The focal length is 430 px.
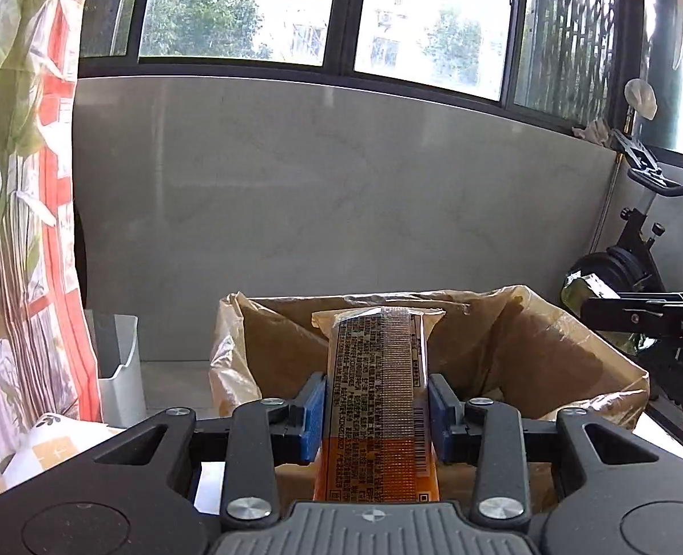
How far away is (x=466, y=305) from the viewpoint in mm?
416

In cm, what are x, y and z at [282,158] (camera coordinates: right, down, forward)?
(-19.3, -38.5, 134.3)

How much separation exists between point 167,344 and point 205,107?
2.727ft

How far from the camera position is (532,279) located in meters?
1.82

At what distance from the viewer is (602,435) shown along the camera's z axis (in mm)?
80

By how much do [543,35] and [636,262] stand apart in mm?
1121

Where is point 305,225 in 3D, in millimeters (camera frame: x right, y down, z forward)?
(-124, -175, 1445)

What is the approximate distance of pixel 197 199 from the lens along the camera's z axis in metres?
1.31

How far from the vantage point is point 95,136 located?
113.9 cm

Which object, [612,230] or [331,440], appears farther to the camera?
[612,230]

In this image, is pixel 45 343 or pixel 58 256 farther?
pixel 58 256

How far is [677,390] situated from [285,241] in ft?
4.96

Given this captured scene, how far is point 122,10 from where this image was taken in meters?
1.13

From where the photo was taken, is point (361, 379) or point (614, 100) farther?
point (614, 100)

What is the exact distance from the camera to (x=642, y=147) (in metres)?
1.40

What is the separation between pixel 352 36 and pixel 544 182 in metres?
1.00

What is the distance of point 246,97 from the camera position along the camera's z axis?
1243mm

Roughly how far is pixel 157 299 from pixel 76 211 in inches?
16.87

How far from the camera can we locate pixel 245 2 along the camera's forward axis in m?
1.24

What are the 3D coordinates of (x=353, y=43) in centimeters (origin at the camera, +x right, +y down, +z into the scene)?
(2.9, -85.0, 139.5)

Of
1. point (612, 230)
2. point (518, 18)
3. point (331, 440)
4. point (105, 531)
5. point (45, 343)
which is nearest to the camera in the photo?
point (105, 531)

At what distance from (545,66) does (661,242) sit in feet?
3.19

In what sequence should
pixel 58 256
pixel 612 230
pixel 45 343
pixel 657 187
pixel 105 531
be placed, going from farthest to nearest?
pixel 612 230, pixel 657 187, pixel 58 256, pixel 45 343, pixel 105 531
